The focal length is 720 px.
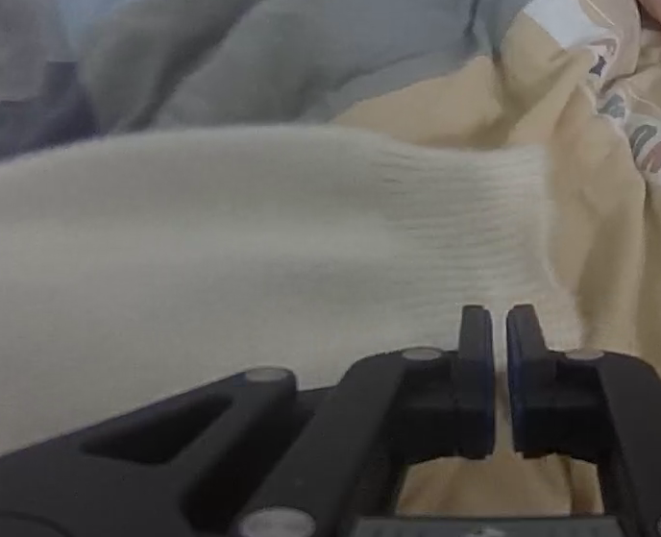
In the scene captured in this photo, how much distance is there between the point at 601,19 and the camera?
0.834 ft

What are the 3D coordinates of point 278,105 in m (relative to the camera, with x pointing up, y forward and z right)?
(0.061, 0.267, -0.021)

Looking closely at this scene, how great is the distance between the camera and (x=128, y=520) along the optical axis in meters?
0.064

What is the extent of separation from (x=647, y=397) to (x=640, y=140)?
164 millimetres

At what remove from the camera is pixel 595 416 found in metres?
0.089

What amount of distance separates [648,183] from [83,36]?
0.837 feet

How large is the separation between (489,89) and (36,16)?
0.233 m

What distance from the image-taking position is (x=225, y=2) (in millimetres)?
326

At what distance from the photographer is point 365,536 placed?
0.061 meters

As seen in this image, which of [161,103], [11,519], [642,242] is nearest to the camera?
[11,519]

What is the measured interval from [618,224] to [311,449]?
0.506 feet

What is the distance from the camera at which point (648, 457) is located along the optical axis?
0.222ft

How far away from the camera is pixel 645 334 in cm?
17.7

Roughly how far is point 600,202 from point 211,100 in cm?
15.0

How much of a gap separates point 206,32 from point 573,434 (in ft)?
0.877

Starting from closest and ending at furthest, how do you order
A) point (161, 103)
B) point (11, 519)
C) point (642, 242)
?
1. point (11, 519)
2. point (642, 242)
3. point (161, 103)

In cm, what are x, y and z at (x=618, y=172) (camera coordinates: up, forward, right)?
(2.9, 21.2, 9.0)

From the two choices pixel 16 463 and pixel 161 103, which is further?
pixel 161 103

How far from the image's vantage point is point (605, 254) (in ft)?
0.642

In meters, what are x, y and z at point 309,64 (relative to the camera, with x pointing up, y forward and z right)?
(0.080, 0.279, -0.010)

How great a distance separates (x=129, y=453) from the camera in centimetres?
8.3
